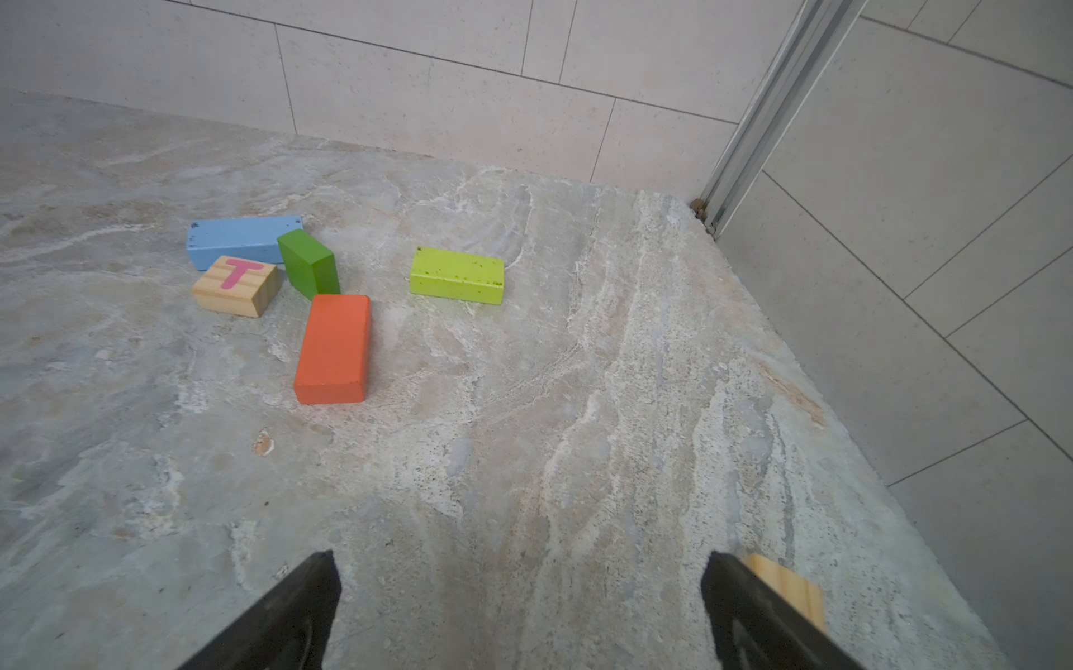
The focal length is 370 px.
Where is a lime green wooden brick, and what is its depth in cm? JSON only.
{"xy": [456, 274], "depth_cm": 24.7}
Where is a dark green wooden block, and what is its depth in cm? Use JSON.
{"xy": [308, 263], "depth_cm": 20.7}
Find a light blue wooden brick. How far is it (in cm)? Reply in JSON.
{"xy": [241, 238], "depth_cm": 23.1}
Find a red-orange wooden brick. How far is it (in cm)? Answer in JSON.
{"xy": [331, 350], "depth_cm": 19.1}
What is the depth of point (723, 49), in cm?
35.8
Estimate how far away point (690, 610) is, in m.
0.162
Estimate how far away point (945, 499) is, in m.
0.255
